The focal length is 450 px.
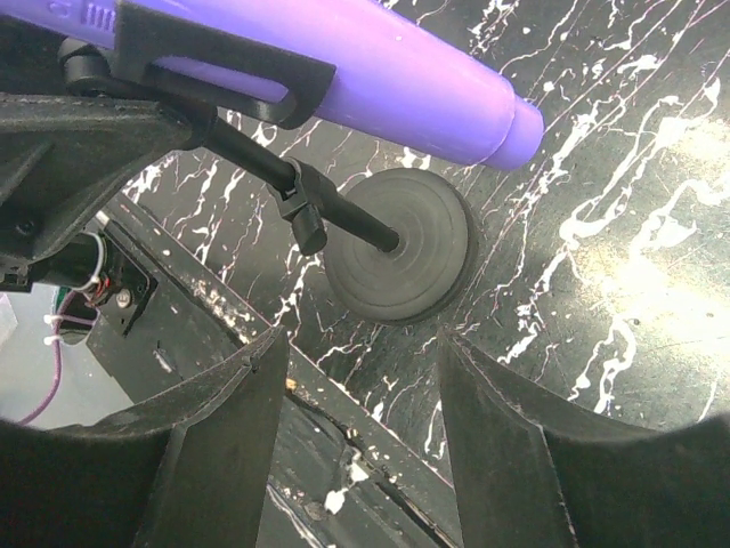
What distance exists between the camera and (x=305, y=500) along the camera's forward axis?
1.096 ft

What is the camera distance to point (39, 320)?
54.4 centimetres

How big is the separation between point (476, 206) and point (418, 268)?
0.194ft

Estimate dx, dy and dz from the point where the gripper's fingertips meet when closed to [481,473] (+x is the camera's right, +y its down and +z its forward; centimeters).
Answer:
(2.6, 2.1, -5.7)

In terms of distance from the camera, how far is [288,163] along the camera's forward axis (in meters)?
0.193

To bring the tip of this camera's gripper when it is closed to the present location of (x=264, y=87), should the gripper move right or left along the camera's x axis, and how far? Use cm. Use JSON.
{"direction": "left", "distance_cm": 2.4}

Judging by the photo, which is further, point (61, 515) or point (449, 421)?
point (449, 421)

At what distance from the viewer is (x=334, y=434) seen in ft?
1.095

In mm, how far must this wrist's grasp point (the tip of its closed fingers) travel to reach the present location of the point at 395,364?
174

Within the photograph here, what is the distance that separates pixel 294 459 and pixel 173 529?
297 mm

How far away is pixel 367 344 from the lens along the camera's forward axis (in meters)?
0.330

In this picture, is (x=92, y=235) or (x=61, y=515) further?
(x=92, y=235)

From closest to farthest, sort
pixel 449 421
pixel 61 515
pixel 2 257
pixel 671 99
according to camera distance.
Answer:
pixel 61 515, pixel 449 421, pixel 2 257, pixel 671 99

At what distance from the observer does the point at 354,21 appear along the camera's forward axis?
0.382ft

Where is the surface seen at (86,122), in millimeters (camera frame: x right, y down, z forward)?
(-75, -42, 119)

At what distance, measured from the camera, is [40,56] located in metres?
0.117

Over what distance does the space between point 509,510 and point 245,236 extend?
0.364 m

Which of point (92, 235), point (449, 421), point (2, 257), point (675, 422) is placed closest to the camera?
point (449, 421)

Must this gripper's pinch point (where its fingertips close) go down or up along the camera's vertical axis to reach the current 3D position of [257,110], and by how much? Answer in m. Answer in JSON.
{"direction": "up", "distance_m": 0.064}

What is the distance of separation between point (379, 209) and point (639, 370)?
201 mm

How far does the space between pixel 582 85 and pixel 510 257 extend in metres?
0.121

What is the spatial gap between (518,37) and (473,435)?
12.23 inches

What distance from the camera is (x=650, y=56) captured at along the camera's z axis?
0.893ft

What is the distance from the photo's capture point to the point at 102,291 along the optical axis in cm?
48.3

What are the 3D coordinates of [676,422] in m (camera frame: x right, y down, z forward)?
(0.166, 0.077, 0.236)

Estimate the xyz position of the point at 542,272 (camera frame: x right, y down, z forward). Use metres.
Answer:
(0.111, -0.004, 0.281)

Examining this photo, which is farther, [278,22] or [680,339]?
[680,339]
